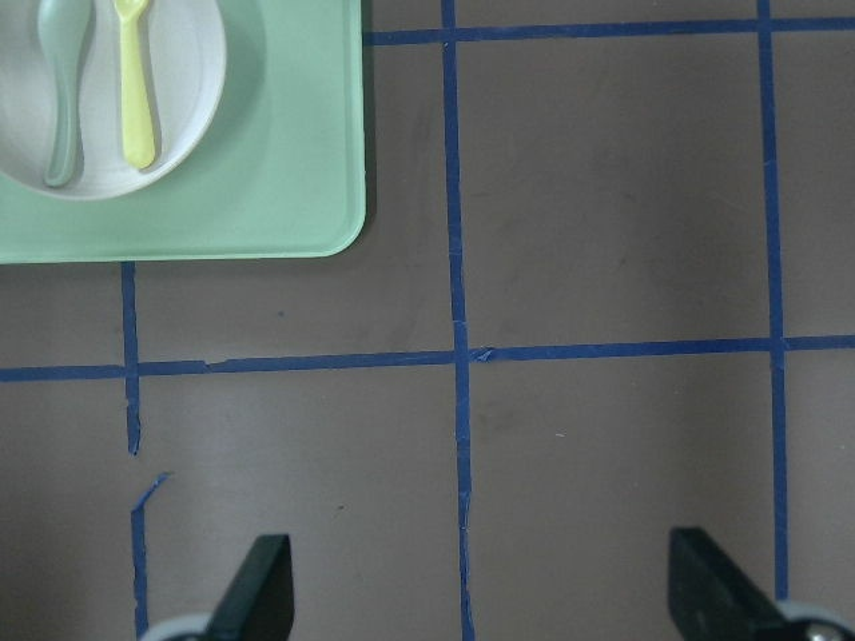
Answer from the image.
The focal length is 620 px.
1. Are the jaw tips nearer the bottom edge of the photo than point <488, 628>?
No.
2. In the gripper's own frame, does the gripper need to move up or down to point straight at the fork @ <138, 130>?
You'd move up.
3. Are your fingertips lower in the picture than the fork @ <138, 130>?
Yes.
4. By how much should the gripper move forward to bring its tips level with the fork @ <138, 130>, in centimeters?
Roughly 30.1 cm ahead of the tips.
